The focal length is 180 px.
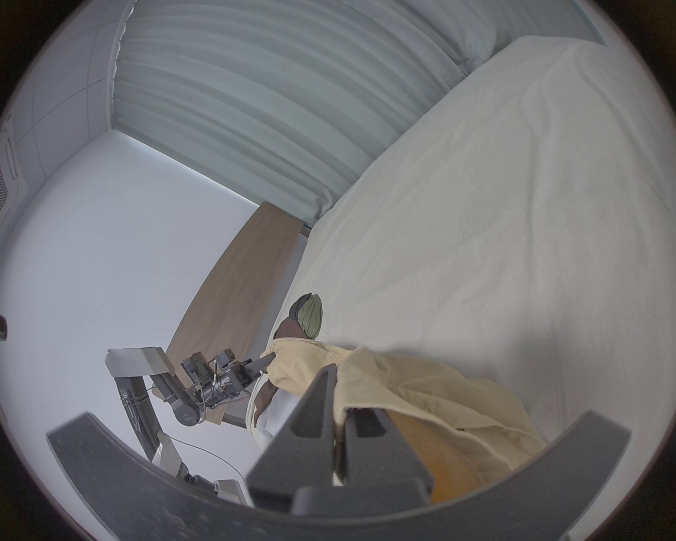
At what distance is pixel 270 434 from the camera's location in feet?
1.37

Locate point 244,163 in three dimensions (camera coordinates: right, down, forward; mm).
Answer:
(-679, -785, 1132)

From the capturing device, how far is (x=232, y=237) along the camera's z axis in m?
1.20

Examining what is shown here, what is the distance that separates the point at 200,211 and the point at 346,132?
45.29 inches

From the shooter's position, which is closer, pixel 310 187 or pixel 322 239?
pixel 322 239

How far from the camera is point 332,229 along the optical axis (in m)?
0.98

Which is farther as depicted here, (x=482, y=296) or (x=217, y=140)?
(x=217, y=140)

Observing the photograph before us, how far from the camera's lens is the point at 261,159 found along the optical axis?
3.659ft

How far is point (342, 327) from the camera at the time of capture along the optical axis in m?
0.45

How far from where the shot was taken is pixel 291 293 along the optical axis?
3.301ft

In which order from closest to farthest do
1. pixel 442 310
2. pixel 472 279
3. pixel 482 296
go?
pixel 482 296 → pixel 472 279 → pixel 442 310

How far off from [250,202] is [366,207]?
1.15m

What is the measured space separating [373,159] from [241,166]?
950mm

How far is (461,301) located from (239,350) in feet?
3.37

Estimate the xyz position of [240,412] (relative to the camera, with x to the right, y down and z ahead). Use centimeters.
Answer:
(-50.6, 73.9, 73.5)

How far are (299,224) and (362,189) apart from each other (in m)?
0.73

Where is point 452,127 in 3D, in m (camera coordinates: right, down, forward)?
(0.368, -0.457, 0.427)

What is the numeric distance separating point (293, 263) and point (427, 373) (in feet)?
4.09

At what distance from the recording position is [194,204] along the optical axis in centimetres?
111.3

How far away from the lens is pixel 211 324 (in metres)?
0.85

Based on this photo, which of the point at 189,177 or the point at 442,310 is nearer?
the point at 442,310

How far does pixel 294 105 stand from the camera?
82.1 cm

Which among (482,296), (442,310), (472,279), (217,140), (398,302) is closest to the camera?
(482,296)
